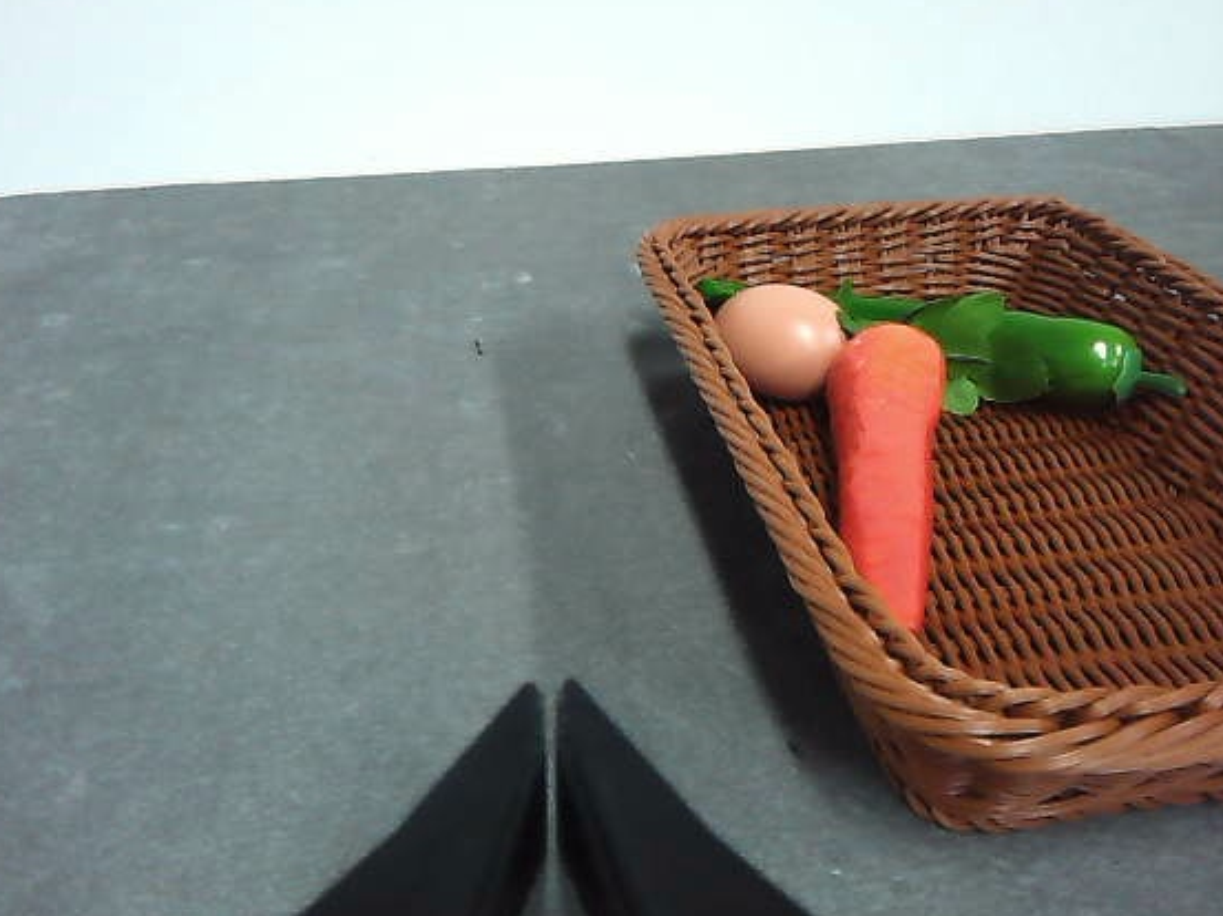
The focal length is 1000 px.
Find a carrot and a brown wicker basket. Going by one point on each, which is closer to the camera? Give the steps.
Carrot: at (885, 377), depth ≈ 33.4 cm
Brown wicker basket: at (1029, 667), depth ≈ 27.6 cm
Depths: 27.6 < 33.4
Closer: brown wicker basket
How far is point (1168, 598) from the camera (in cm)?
29.6
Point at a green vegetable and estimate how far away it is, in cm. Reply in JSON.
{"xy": [1009, 355], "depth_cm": 37.5}
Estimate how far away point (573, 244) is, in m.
0.588
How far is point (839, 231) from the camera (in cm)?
44.0
